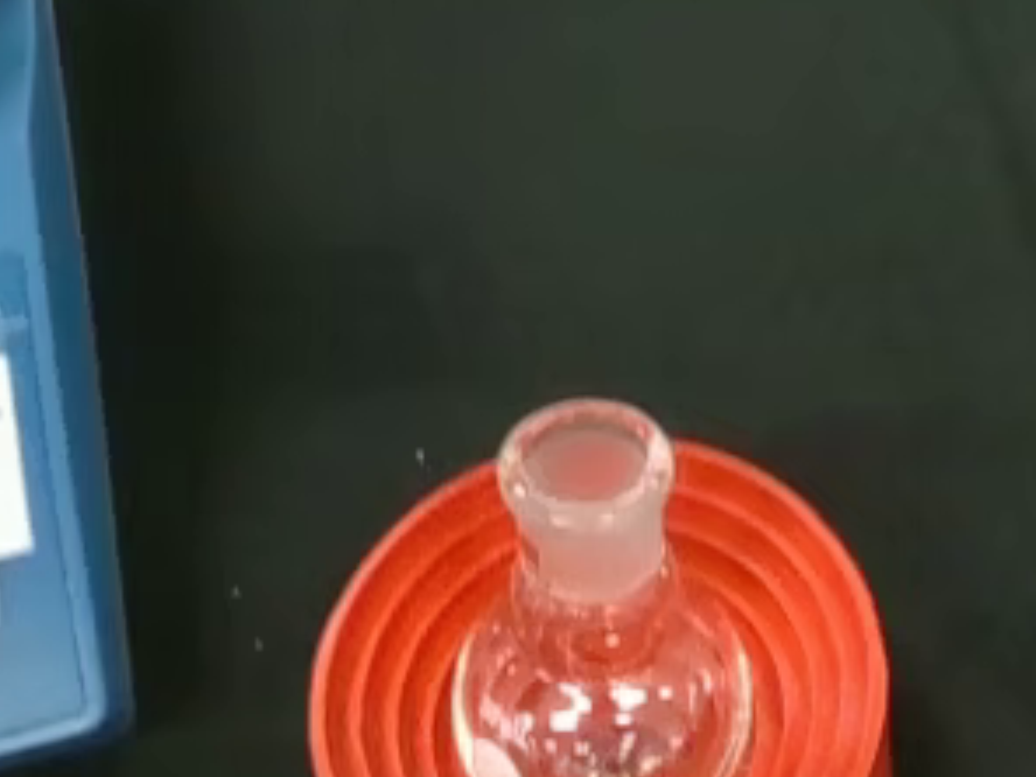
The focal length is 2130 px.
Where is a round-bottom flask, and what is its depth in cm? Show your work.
Location: (607, 659)
Endpoints: (477, 628), (729, 628)
Apparent size = 729 − 477 = 252 px
Actual size ≈ 4.2 cm
Depth = focal length × actual size ÷ apparent size = 2130 × 4.2 ÷ 252 = 35.5 cm
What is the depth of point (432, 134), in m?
0.499
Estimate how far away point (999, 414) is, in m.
0.432
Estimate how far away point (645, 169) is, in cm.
48.6
